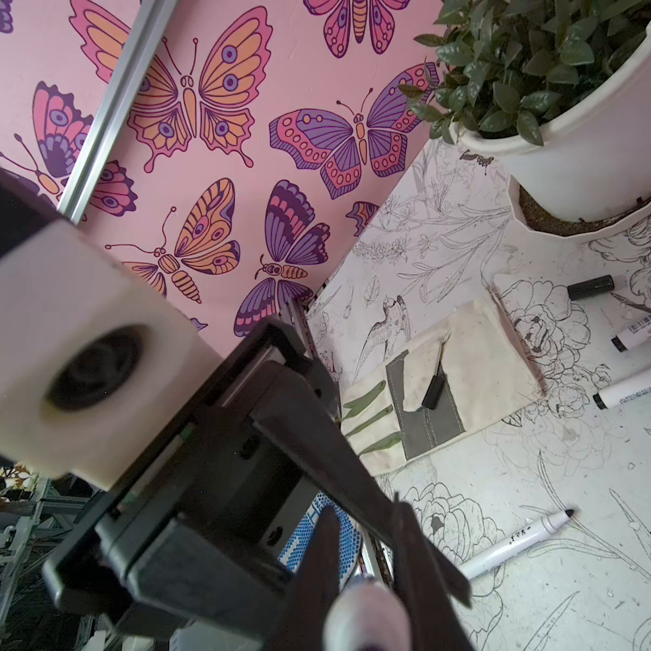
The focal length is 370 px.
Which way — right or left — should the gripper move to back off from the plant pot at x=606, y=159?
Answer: left
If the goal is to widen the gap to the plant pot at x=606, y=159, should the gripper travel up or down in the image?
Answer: down
